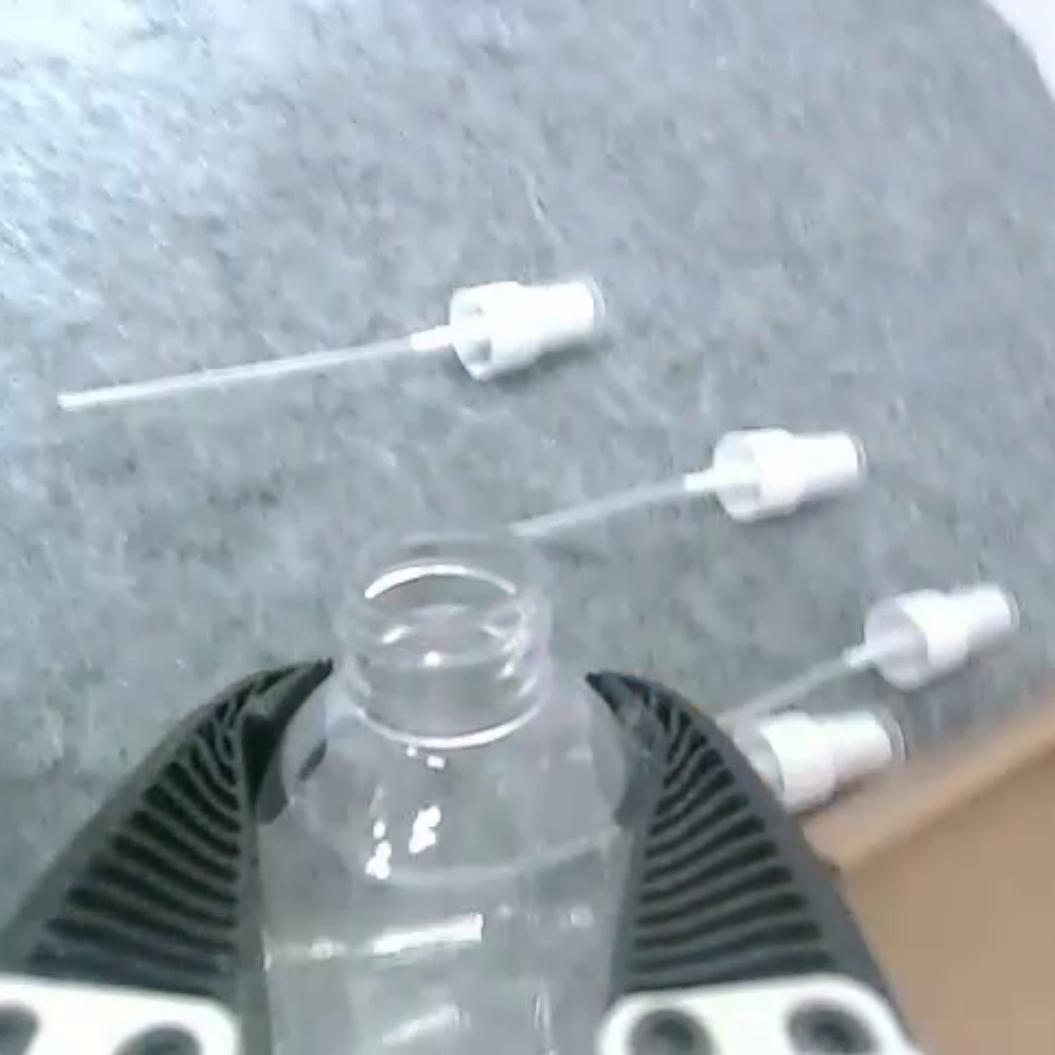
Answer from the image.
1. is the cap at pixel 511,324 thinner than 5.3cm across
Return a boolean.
True
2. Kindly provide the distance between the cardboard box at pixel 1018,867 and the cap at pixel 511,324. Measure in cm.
21.1cm
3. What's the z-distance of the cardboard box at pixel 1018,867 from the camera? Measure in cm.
28.1cm
